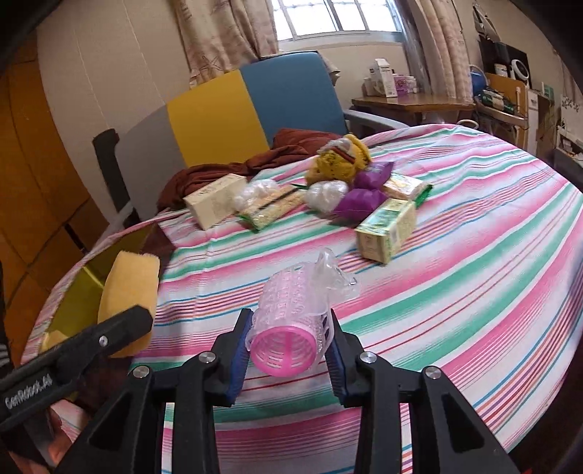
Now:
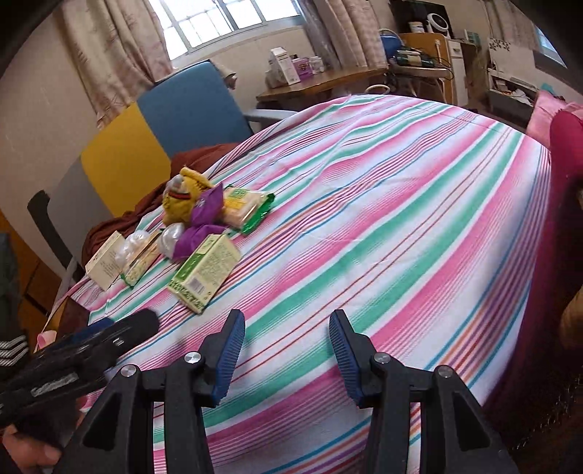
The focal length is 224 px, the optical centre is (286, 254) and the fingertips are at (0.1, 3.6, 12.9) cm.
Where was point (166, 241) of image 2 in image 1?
[327, 193]
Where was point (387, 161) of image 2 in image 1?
[504, 189]
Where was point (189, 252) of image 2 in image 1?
[368, 208]
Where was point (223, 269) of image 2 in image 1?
[407, 231]
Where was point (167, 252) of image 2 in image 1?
[323, 204]
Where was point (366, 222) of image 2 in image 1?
[503, 228]
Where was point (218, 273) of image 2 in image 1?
[405, 233]
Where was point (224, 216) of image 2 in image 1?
[385, 190]
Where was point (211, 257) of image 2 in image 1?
[405, 216]
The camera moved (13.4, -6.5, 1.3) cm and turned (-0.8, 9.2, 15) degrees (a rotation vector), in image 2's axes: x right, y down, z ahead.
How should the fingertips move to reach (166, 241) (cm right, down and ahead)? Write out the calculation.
In image 1: (327, 193)
Lens distortion: too large to triangulate
Depth by eye: about 24.7 cm
Right of the camera: about -14.7 cm
Down from the camera: about -1.5 cm
Offset = (right, down, depth) - fingertips = (-14.7, -1.5, 24.7) - (0.1, 3.6, 12.9) = (-14.8, -5.1, 11.8) cm
Between the fingers? no
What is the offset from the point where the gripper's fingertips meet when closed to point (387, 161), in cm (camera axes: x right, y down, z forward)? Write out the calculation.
In image 1: (504, 189)
Lens distortion: too large to triangulate
Depth by eye: about 23.6 cm
Right of the camera: about 12.3 cm
Down from the camera: about -11.3 cm
Offset = (right, down, depth) - fingertips = (12.3, -11.3, 23.6) - (0.1, 3.6, 12.9) = (12.2, -14.9, 10.7) cm
Between the fingers? no
